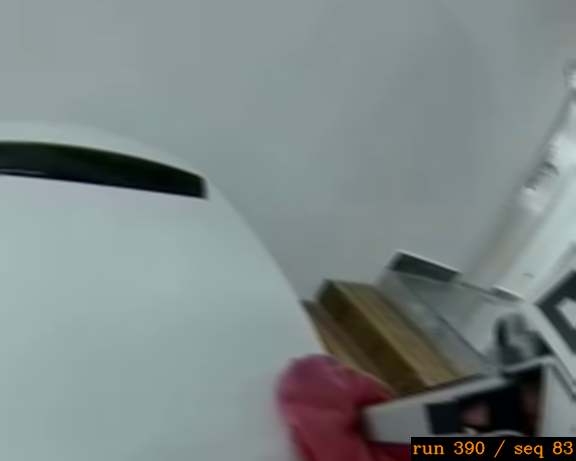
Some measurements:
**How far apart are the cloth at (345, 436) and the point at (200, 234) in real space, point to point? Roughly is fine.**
0.25 meters.

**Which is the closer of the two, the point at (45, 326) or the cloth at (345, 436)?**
The point at (45, 326).

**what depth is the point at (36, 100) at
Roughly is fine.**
0.48 meters.

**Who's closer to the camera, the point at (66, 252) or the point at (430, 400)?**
The point at (430, 400).

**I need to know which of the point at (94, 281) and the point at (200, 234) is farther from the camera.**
The point at (200, 234).

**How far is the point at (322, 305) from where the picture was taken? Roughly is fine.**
1.29 meters.

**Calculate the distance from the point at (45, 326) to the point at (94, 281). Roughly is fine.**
0.06 meters.

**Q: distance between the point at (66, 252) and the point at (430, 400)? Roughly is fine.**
0.28 meters.

